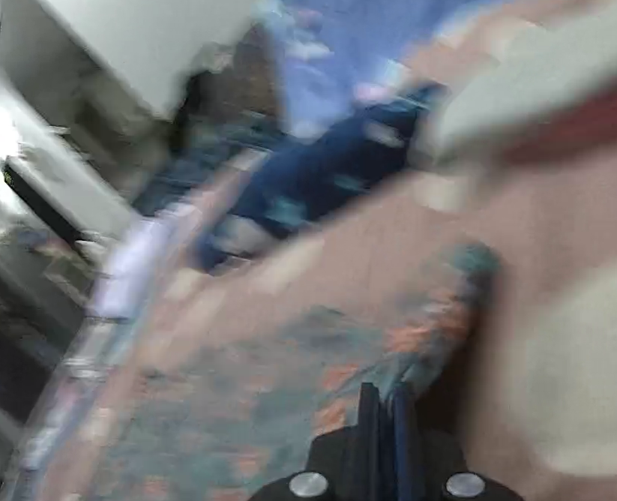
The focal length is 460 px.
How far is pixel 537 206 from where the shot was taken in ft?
0.614

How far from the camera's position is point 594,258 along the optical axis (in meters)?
0.141

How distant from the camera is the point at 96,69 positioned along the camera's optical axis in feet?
12.143

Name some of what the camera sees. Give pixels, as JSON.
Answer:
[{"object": "floral cloth", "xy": [307, 369]}]

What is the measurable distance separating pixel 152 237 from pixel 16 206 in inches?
159.70

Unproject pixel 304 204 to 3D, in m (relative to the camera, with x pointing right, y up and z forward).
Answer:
(-0.005, 0.047, 0.472)

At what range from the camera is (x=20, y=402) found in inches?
161.26

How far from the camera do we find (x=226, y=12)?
4.645 feet

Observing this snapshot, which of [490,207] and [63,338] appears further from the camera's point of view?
[63,338]

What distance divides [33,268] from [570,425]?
16.443 ft

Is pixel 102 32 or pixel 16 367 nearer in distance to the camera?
pixel 102 32

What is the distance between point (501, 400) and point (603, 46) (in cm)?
18.3

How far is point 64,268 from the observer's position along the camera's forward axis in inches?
168.24

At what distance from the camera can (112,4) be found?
64.76 inches

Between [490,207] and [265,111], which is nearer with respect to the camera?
[490,207]

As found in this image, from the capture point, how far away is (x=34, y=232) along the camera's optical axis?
4.185 m

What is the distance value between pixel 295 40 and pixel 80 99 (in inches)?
132.89

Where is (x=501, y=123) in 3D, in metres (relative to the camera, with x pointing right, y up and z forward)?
(0.098, 0.068, 0.218)
